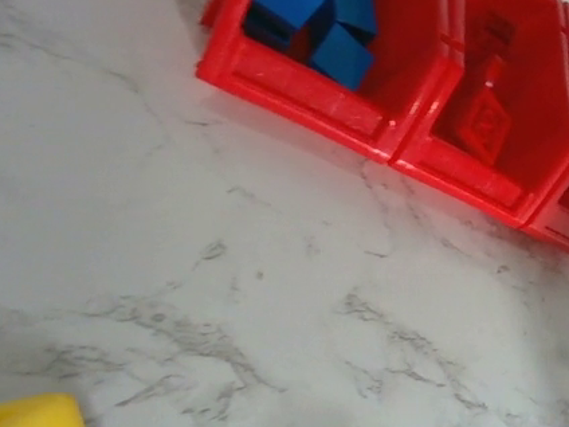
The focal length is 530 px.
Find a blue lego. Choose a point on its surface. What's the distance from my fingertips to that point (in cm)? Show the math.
Where the fingertips would meet: at (347, 424), depth ≈ 9.5 cm
Blue lego: at (338, 58), depth ≈ 30.6 cm
Ahead = object depth - fingertip depth = 30.6 - 9.5 = 21.1 cm
Right of the fingertips ≈ -0.3 cm
Down from the fingertips ≈ -14.8 cm
Straight-line distance = sqrt(ahead^2 + right^2 + down^2) = sqrt(21.1^2 + (-0.3)^2 + (-14.8)^2) = 25.8 cm
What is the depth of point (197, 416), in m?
0.24
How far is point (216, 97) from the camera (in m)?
0.29
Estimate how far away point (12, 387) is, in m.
0.20
